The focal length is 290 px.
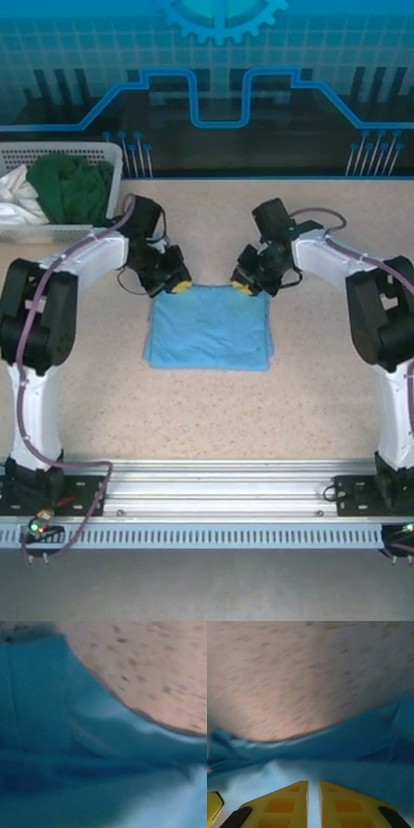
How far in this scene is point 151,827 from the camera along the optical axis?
5.07 inches

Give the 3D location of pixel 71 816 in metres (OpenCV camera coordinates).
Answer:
(-0.012, 0.034, 0.108)

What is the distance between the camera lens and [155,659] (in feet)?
0.378

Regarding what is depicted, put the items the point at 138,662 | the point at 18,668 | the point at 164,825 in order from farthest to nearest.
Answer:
the point at 164,825, the point at 138,662, the point at 18,668

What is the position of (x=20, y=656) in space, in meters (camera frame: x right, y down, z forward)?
(-0.024, -0.020, 0.091)

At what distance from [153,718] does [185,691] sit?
0.063 feet

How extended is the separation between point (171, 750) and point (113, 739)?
3.5 centimetres

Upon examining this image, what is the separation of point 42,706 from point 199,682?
73 mm

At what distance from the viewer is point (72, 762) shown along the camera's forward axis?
112 millimetres

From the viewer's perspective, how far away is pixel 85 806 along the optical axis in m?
0.110

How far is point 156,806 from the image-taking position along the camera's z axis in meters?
0.126

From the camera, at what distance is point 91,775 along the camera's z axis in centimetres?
11.8

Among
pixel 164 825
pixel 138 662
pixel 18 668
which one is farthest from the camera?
pixel 164 825

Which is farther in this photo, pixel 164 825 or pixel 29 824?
pixel 164 825

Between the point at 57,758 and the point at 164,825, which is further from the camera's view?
the point at 164,825

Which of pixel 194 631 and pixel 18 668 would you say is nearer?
pixel 18 668

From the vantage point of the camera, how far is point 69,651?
9.8 centimetres

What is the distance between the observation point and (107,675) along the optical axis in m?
0.108

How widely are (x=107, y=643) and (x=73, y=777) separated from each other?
0.051 m

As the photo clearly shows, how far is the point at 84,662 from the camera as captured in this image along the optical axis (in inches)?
4.03

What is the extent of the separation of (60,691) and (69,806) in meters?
0.042

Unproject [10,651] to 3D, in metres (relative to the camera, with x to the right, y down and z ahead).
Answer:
(-0.027, -0.021, 0.089)
